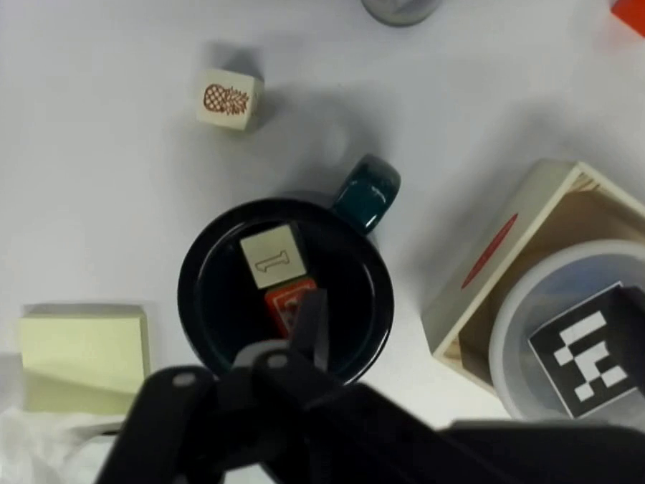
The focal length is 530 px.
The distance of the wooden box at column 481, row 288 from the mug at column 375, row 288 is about 60 mm.
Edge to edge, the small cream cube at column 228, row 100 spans 32 mm.
